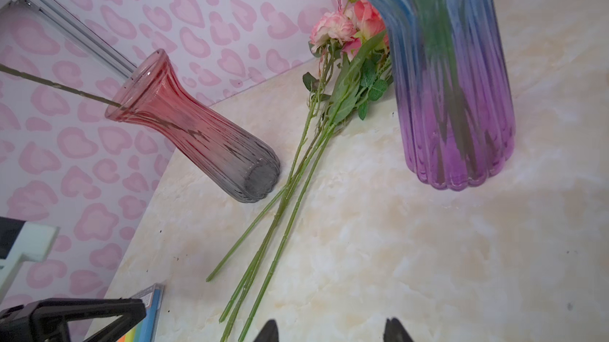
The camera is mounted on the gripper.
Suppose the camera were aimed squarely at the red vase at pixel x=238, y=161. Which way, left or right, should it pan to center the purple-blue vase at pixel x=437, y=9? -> right
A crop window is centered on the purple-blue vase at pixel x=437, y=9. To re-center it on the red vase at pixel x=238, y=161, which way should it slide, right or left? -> left
